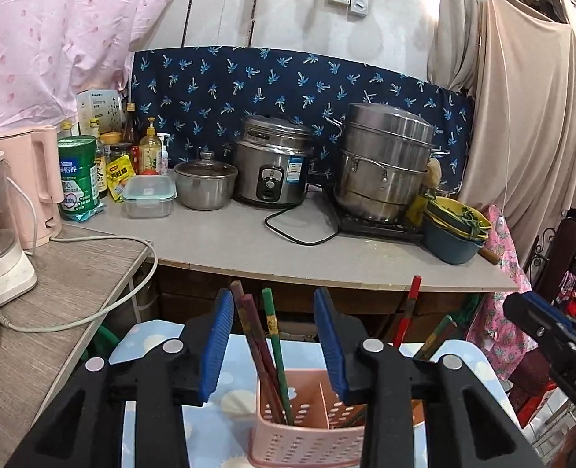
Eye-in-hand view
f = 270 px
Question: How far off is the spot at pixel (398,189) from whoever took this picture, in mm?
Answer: The estimated depth of the spot at pixel (398,189) from the camera is 710 mm.

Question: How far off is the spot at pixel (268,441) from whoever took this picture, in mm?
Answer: The estimated depth of the spot at pixel (268,441) from the camera is 190 mm.

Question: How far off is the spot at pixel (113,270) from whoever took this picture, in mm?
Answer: The estimated depth of the spot at pixel (113,270) from the camera is 400 mm.

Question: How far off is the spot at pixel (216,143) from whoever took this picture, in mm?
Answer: The estimated depth of the spot at pixel (216,143) from the camera is 1010 mm.

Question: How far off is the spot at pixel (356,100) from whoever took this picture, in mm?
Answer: The estimated depth of the spot at pixel (356,100) from the camera is 921 mm.

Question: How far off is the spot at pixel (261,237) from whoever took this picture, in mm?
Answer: The estimated depth of the spot at pixel (261,237) from the camera is 665 mm.

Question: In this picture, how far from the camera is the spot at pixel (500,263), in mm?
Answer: The distance between the lens and the spot at pixel (500,263) is 777 mm.

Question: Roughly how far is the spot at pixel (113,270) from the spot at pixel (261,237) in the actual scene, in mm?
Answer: The distance of the spot at pixel (113,270) from the spot at pixel (261,237) is about 361 mm.

